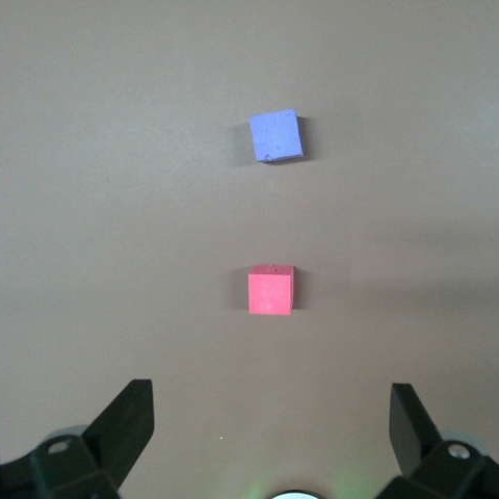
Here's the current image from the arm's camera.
is the robot's hand on the left or right of the pinkish-red block seen at x=269, y=281 in this shot?
right

On the screen, to get to the pinkish-red block seen at x=269, y=281, which vertical direction does the purple cube seen at x=277, y=139 need to take?
down

Does the gripper undershoot the pinkish-red block seen at x=269, y=281 with its fingertips when it advances 70 cm in its pointing direction? Reply YES or NO.
NO.

